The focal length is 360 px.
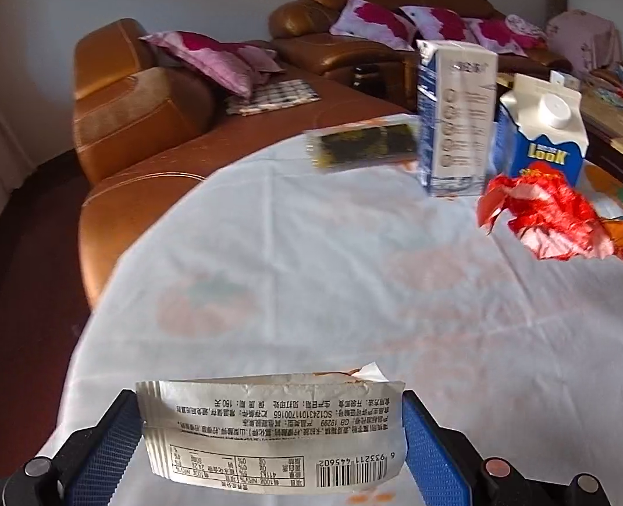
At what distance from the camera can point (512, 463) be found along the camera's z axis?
0.448 ft

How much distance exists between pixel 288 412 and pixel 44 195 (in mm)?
2607

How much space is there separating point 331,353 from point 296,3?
255.5 centimetres

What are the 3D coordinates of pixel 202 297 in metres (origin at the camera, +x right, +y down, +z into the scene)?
(-0.070, 0.028, 0.225)

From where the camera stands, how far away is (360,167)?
33.5cm

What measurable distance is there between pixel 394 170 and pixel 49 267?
1628 millimetres

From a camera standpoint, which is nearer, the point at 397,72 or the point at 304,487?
the point at 304,487

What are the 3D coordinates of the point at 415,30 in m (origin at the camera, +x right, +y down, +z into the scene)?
(0.750, -1.538, 2.053)

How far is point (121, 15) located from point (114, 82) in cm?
138.7

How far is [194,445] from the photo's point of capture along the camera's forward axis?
0.096m

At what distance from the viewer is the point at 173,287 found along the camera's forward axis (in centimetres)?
23.1

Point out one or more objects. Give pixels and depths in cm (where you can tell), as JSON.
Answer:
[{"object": "white screw cap", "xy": [553, 110]}, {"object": "barcode", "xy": [353, 473], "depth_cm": 9.3}, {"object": "dark flat packet", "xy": [362, 148], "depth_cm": 33.7}]

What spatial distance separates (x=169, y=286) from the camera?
0.233 metres

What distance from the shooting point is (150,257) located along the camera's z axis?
256 mm

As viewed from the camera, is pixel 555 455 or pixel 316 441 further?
pixel 555 455

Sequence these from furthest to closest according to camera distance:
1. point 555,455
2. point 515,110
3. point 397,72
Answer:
1. point 397,72
2. point 515,110
3. point 555,455

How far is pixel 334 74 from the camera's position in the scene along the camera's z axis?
1656 mm

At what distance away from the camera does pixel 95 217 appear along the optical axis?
75.8 cm
